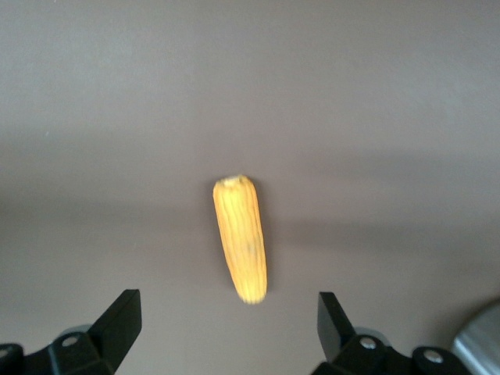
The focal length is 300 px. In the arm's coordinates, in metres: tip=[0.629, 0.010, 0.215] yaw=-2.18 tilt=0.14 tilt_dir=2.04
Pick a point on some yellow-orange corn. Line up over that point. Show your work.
Yellow-orange corn: at (235, 195)
Where the gripper would land: (250, 205)
Error right in the image ≈ -0.016 m
Error up in the image ≈ 0.013 m
Image right, in the arm's axes = (cos(yaw), sin(yaw)) = (cos(-2.18), sin(-2.18)) = (-0.572, -0.820)
Image up, in the arm's axes = (-sin(yaw), cos(yaw)) = (0.820, -0.572)
Move = error right × image right + error up × image up = -0.016 × (-0.572, -0.820) + 0.013 × (0.820, -0.572) = (0.020, 0.006) m
Target = tip + move = (0.629, 0.010) + (0.020, 0.006) = (0.649, 0.016) m
Length of the move = √(0.020² + 0.006²) = 0.021 m
Already lined up (within 0.02 m)? 0.021 ≥ 0.02, so no
